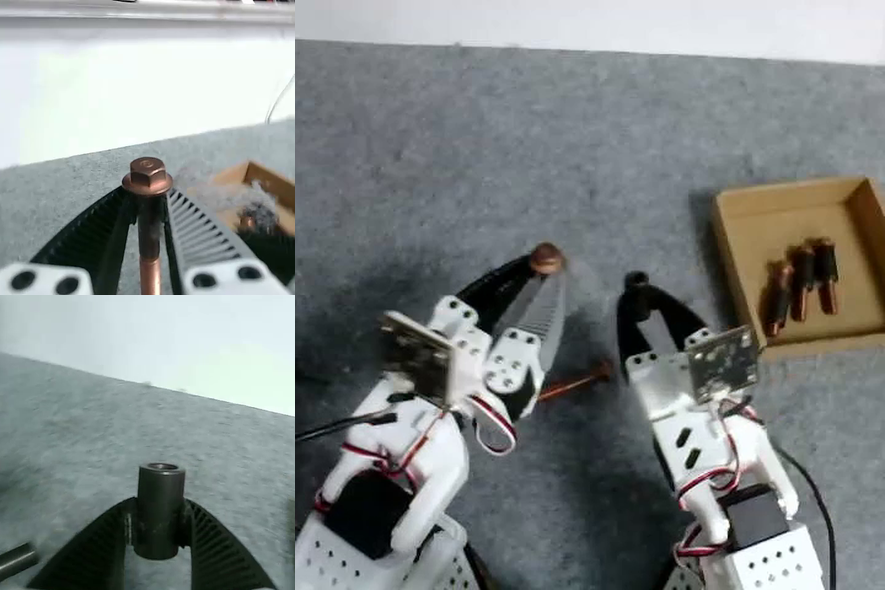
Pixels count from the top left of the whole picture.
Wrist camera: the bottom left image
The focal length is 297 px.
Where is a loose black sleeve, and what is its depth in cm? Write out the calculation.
Position in the image: (9, 563)
Endpoints: (4, 553), (15, 574)
Apparent size = sqrt((15 - 4)^2 + (574 - 553)^2) = 24 px
Real size: about 1.7 cm
Depth = focal length * real size / apparent size = 297 * 1.7 / 24 = 21.0 cm
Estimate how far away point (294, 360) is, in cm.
40.4
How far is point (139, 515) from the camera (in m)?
0.123
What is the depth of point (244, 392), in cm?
45.1
